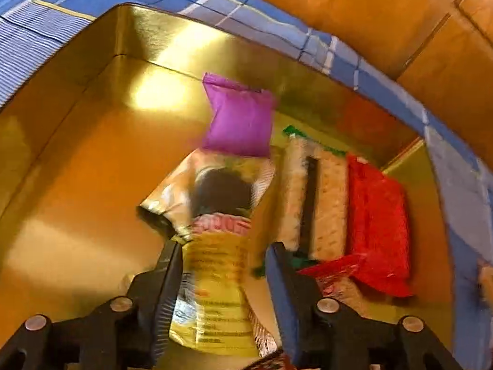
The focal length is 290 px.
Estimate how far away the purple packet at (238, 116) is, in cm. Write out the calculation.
Physical size ≈ 3.9 cm
Edges: (212, 113), (273, 121)
Size in pixels = √((273 - 212)² + (121 - 113)²) = 62 px
Distance = focal length · physical size / size in pixels = 290 · 3.9 / 62 = 18.2 cm
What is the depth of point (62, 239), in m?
0.140
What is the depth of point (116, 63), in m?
0.212
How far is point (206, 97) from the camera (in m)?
0.222
